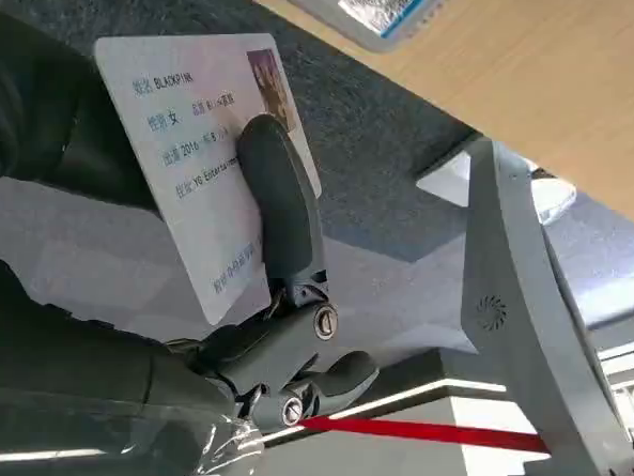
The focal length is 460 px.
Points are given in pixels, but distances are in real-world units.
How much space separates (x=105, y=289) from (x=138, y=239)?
0.408 metres

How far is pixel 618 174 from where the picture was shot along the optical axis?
1.098 ft

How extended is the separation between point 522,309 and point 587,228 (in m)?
1.064

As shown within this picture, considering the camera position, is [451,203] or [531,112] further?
[451,203]

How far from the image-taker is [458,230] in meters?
1.863

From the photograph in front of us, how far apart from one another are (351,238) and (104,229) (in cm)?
89.9

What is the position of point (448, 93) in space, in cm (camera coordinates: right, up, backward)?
(7.0, 7.7, -25.1)

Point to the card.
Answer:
(206, 148)

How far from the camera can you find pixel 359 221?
1727 mm

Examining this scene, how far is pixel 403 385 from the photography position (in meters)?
3.257

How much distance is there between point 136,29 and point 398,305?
185.7cm

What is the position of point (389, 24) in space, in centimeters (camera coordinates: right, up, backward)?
(2.7, 8.0, -17.6)

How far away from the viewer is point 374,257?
1975 millimetres

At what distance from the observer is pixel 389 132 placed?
1.345 metres

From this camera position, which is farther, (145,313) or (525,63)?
(145,313)

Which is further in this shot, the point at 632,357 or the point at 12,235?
the point at 632,357

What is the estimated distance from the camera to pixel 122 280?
72.11 inches

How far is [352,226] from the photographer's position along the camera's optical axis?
68.82 inches
